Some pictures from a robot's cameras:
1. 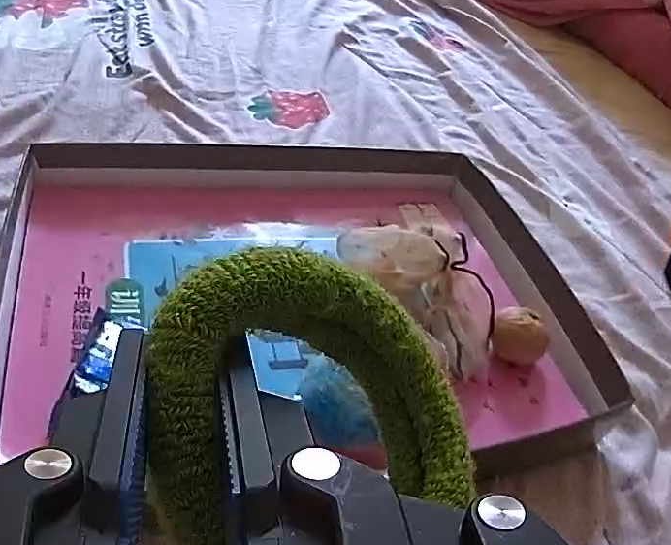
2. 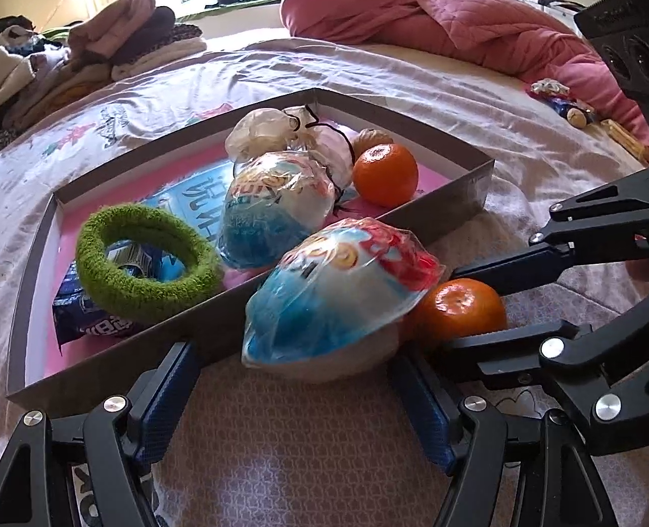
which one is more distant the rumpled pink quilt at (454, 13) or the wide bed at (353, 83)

The rumpled pink quilt.

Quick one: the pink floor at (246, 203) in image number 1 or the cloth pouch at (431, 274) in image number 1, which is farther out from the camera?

The pink floor.

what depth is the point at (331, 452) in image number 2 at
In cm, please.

9.8 centimeters.

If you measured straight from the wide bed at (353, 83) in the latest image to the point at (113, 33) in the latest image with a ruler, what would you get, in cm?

97.5 centimeters.

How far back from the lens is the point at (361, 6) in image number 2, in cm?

61.4 centimeters.

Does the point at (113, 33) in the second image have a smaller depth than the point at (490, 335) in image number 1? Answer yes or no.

No.

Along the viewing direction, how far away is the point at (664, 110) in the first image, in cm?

74.8 centimeters.

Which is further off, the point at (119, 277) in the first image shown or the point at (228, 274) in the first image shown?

The point at (119, 277) in the first image shown.

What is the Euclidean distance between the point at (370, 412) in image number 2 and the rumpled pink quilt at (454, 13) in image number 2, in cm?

77.3 centimeters.

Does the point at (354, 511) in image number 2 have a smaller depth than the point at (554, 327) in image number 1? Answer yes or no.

Yes.

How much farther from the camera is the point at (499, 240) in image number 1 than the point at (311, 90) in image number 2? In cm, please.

8.5 centimeters.

